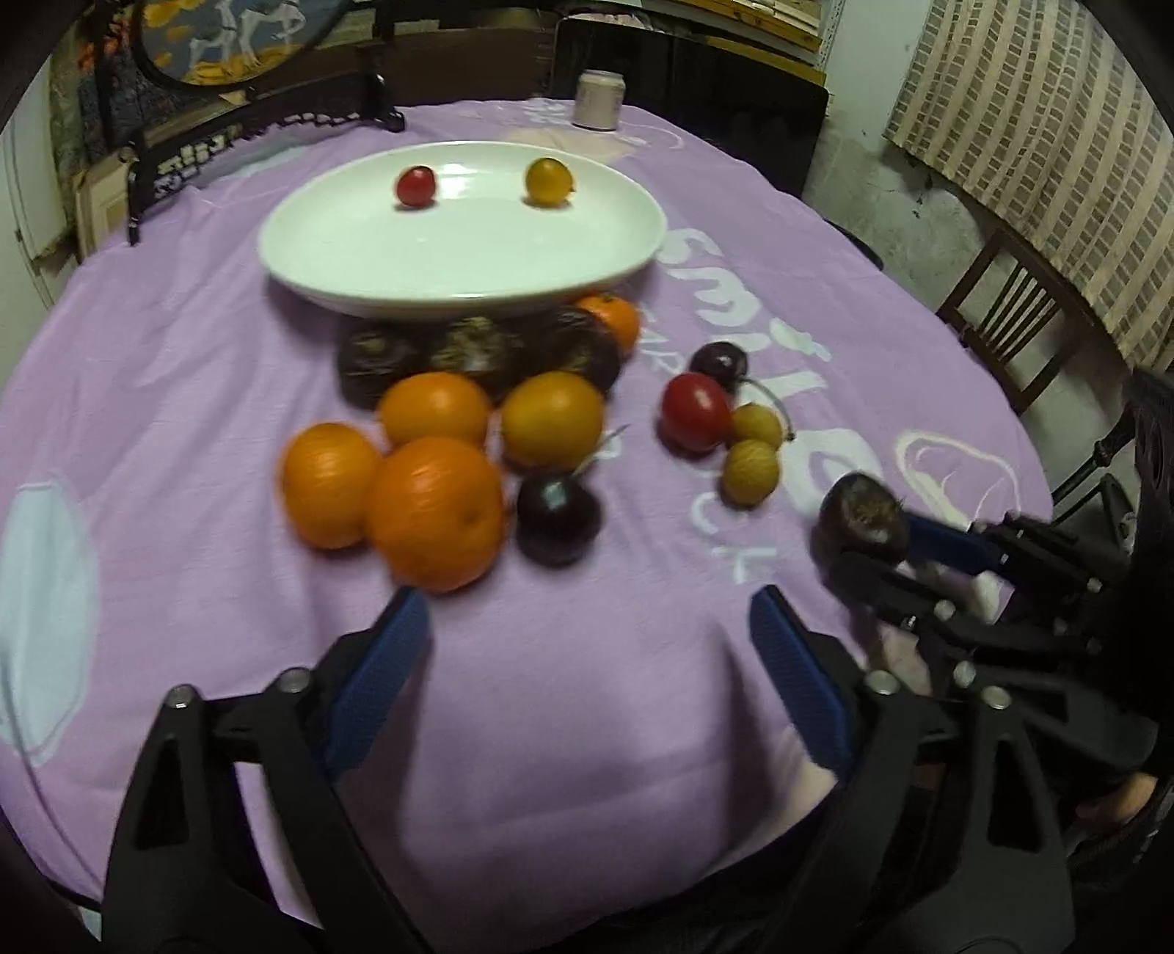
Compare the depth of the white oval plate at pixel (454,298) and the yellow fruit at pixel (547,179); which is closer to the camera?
Looks like the white oval plate.
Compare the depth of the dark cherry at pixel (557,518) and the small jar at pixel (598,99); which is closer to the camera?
Looks like the dark cherry.
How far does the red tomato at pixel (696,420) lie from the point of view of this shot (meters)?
0.174 meters, roughly.
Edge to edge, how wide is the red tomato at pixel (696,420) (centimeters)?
Something like 2.9 centimeters.
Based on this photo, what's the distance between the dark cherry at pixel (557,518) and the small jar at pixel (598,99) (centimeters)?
Approximately 60.7 centimeters.
